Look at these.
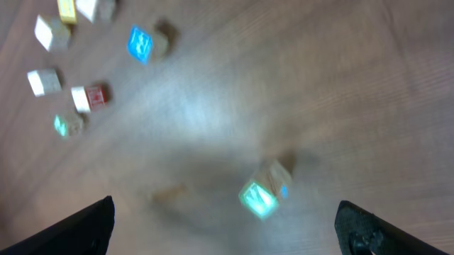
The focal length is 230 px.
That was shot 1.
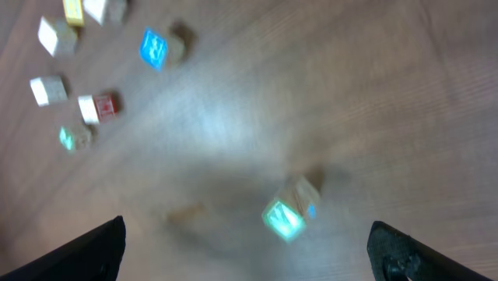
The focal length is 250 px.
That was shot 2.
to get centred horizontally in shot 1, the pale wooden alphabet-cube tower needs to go right.
